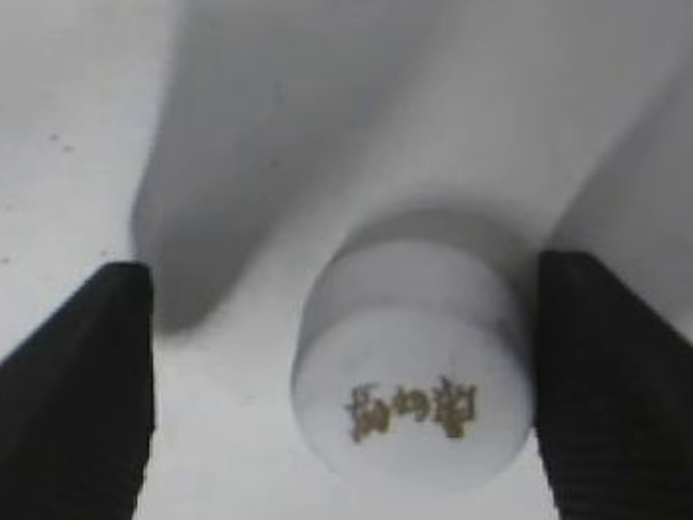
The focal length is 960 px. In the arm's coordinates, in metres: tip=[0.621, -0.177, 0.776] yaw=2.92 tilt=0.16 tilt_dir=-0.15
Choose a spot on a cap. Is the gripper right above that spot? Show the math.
Cap: at (415, 375)
Where the gripper would land: (346, 325)
Error right in the picture ≈ 0.010 m
Error up in the picture ≈ 0.003 m
Picture right, in the arm's axes = (cos(yaw), sin(yaw)) = (cos(2.92), sin(2.92)) = (-0.976, 0.220)
Picture up, in the arm's axes = (-sin(yaw), cos(yaw)) = (-0.220, -0.976)
Move = error right × picture right + error up × picture up = 0.010 × (-0.976, 0.220) + 0.003 × (-0.220, -0.976) = (-0.010, -0.001) m
Target = tip + move = (0.621, -0.177) + (-0.010, -0.001) = (0.611, -0.178) m
Length of the move = √((-0.010)² + (-0.001)²) = 0.010 m
Lined up (within 0.02 m)? 0.010 < 0.02, so yes
